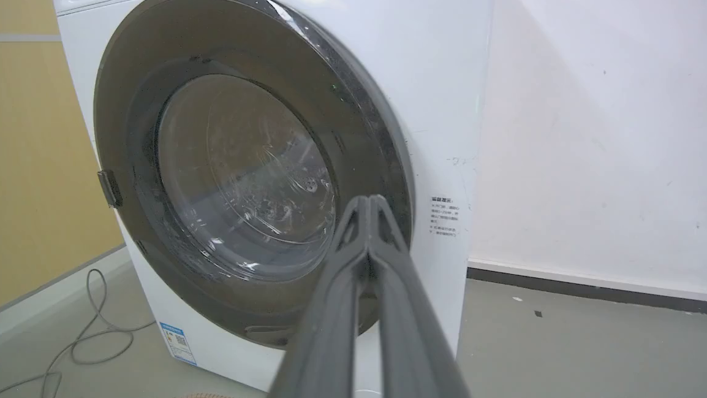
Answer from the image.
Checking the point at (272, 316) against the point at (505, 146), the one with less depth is the point at (272, 316).
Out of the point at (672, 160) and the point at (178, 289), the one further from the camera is the point at (672, 160).
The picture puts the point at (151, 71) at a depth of fifteen inches.
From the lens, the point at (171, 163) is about nineteen inches away.
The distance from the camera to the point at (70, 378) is twenty-eight inches.
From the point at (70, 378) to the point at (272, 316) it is twenty-six inches.
